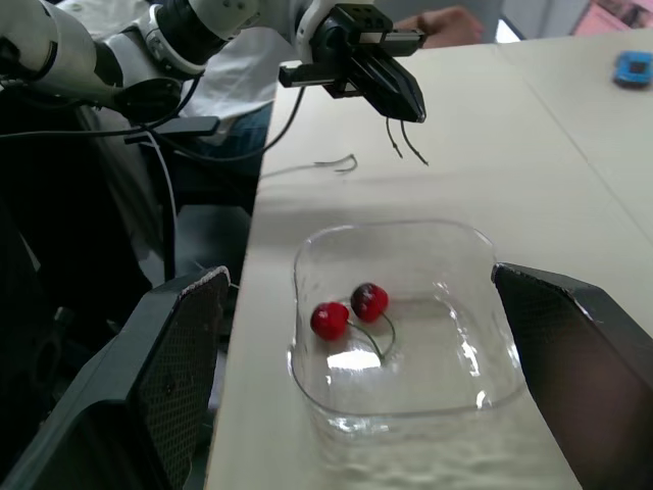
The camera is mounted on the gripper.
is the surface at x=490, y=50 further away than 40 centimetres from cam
Yes
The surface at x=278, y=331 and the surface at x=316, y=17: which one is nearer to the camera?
The surface at x=316, y=17
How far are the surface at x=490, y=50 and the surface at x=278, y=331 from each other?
62.5 centimetres
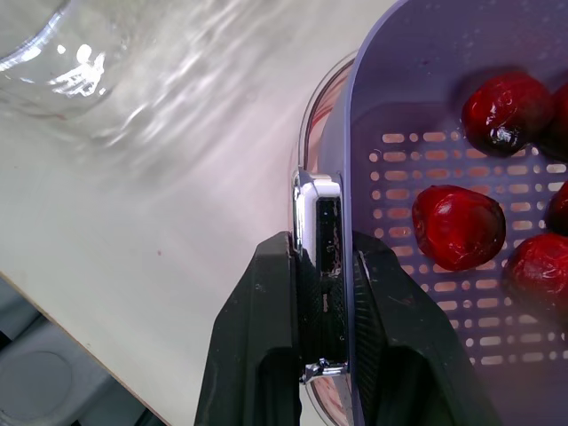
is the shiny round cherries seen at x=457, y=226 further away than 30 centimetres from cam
No
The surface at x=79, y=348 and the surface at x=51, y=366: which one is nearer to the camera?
The surface at x=79, y=348
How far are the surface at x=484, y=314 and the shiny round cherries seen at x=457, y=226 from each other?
4.6 centimetres
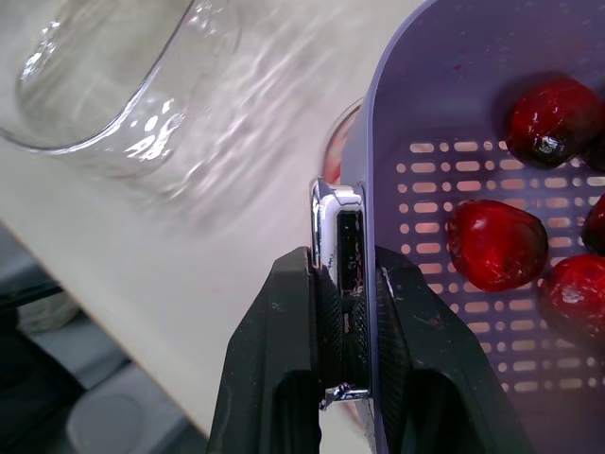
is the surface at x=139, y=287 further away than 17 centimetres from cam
Yes
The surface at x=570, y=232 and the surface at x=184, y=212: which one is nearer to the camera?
The surface at x=570, y=232
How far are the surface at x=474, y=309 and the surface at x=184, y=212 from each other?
17.2 centimetres
